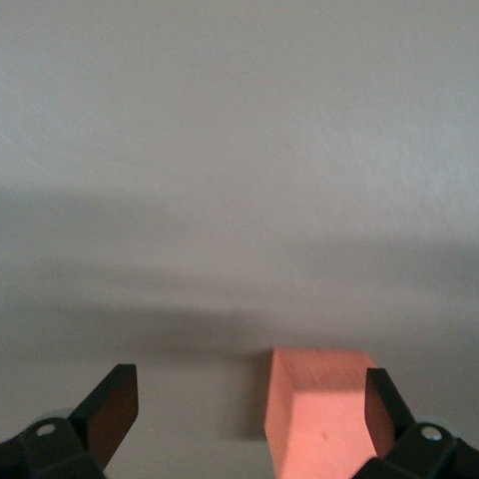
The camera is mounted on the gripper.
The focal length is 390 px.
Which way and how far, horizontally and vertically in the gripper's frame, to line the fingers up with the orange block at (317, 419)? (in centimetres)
It's 3.2 cm to the right and 3.2 cm down in the gripper's frame.
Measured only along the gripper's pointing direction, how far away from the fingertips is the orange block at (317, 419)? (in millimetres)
Around 33 mm to go.
